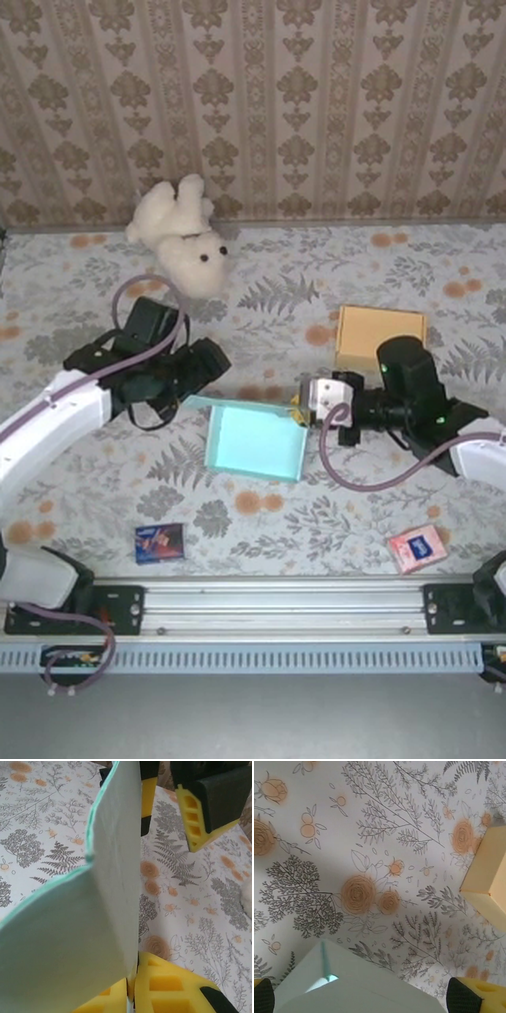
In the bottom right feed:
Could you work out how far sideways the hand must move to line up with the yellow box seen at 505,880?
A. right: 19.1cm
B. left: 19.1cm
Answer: A.
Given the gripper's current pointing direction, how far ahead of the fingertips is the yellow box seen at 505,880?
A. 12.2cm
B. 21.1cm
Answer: B.
